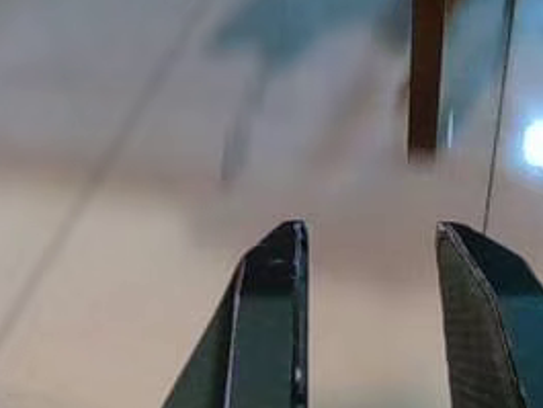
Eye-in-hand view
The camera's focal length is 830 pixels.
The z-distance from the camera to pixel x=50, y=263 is 114 centimeters.
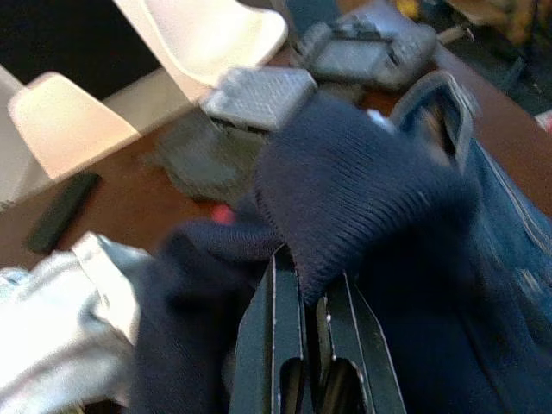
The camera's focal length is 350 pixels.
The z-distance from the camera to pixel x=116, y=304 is 28 centimeters.
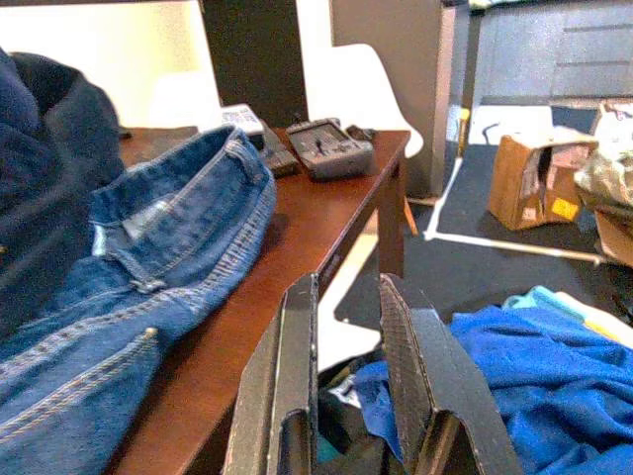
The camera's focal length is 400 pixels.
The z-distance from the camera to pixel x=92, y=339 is 22 centimeters.
